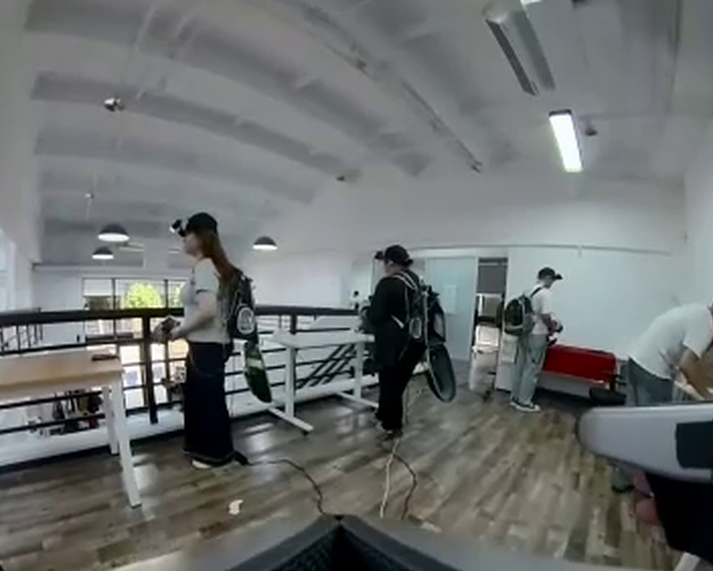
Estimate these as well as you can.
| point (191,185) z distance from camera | 17.7 feet |
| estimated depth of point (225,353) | 5.4 feet |
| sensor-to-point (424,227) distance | 17.8 feet |
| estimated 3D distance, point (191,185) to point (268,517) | 19.3 feet |
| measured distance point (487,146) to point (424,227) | 5.5 feet |
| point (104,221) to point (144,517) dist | 22.6 feet |
